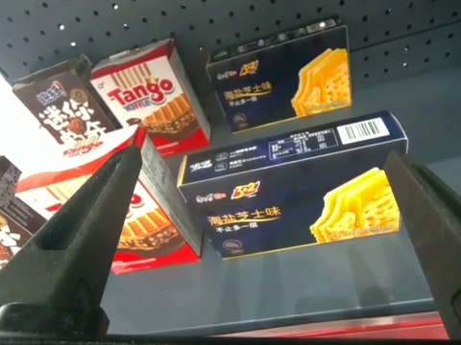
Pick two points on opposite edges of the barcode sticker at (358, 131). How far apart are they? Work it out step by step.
Physical size ≈ 3.1 cm
Opposite edges: (339, 136), (385, 126)
Size in the image = √((385 - 339)² + (136 - 126)²) = 47 px
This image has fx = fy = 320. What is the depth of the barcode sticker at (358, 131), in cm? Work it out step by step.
Depth = focal length · physical size / size in the image = 320 · 3.1 / 47 = 21.1 cm
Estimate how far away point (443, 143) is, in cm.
32.1
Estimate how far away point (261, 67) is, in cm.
36.4
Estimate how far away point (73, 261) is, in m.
0.076
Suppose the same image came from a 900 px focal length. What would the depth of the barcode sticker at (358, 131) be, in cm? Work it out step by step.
Depth = focal length · physical size / size in the image = 900 · 3.1 / 47 = 59.4 cm
